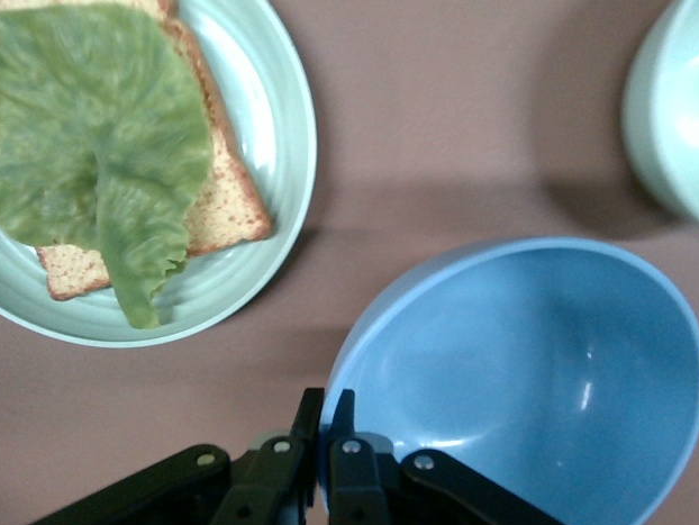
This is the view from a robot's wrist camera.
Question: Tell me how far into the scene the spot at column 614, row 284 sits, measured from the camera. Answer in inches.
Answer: 5.8

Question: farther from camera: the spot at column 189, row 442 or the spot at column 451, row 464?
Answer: spot at column 189, row 442

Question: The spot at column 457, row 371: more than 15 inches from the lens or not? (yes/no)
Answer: No.

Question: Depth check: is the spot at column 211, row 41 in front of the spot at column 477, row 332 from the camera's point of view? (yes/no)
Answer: No.

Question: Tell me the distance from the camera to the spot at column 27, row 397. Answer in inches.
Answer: 9.9

